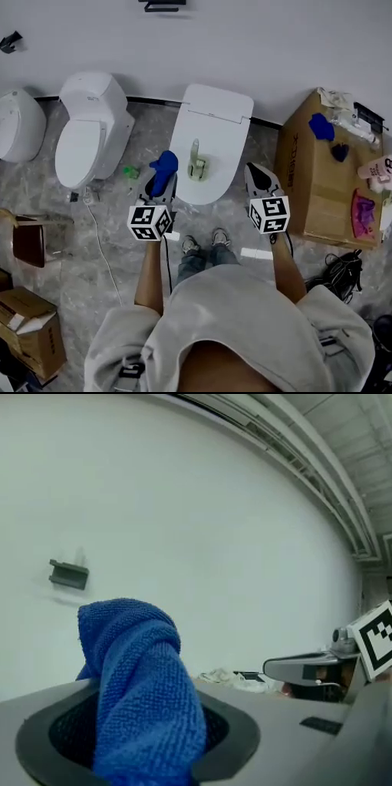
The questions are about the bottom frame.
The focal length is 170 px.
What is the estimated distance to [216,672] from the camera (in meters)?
0.94

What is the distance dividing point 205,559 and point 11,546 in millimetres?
969

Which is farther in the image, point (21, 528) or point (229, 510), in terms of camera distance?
point (229, 510)

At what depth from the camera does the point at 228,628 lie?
1014 mm

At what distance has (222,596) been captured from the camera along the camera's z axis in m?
0.98

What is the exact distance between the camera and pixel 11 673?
15.93 inches

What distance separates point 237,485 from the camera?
107.2 centimetres

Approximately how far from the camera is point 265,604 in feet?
3.86

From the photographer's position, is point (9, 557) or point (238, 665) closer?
point (9, 557)

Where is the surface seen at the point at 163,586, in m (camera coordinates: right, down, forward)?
(-0.155, -0.019, 0.803)

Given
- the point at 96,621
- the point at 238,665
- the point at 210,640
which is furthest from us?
the point at 238,665

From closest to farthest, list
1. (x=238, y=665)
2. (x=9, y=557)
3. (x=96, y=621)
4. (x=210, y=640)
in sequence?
(x=96, y=621), (x=9, y=557), (x=210, y=640), (x=238, y=665)

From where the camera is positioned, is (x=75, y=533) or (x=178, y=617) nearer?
(x=75, y=533)

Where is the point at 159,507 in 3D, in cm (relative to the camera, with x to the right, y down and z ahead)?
(-16.2, -42.2, 79.3)

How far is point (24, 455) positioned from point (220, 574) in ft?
4.11

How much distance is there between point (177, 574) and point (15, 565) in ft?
2.54

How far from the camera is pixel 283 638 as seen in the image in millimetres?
1307

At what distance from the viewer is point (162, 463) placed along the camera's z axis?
80.0 centimetres

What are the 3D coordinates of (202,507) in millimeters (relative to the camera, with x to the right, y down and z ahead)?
(53, -462, 921)

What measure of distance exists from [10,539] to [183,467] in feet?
3.24

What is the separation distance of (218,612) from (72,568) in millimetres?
778

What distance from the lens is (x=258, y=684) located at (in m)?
0.93

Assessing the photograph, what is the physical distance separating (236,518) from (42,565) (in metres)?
1.10
